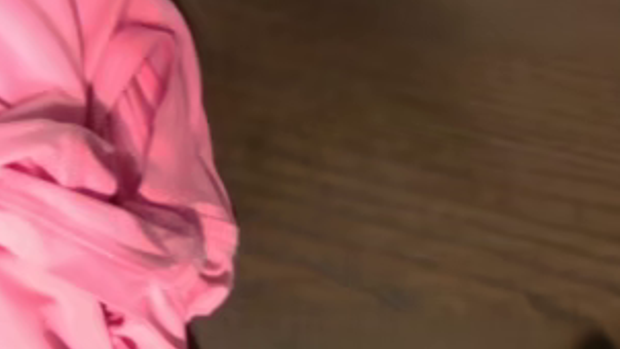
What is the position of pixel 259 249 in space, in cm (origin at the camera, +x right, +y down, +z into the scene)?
(-2.3, 3.5, 31.3)

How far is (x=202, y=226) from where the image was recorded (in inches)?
11.28

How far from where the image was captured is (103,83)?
11.71 inches

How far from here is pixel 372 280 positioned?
12.57 inches

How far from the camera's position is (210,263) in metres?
0.288

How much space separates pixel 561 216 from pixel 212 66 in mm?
193

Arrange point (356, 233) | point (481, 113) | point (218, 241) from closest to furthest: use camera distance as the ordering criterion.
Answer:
point (218, 241), point (356, 233), point (481, 113)

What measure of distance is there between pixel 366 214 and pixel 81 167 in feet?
0.440

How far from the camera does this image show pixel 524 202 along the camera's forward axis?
0.340 m

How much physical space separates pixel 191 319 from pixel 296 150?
93mm

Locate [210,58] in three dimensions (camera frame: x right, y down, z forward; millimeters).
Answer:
(-47, -55, 327)

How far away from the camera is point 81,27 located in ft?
0.969

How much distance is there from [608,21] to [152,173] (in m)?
0.260

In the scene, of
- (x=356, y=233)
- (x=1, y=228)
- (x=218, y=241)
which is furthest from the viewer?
(x=356, y=233)

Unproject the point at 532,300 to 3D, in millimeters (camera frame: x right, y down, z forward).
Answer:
(114, 64, 331)

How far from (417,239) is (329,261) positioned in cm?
4.6

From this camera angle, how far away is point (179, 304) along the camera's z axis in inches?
10.59

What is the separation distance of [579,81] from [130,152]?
0.237 metres

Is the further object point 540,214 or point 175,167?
point 540,214

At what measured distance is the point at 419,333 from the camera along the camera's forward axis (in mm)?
318

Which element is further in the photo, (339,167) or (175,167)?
(339,167)

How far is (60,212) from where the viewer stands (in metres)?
0.253

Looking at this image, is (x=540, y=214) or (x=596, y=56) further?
(x=596, y=56)
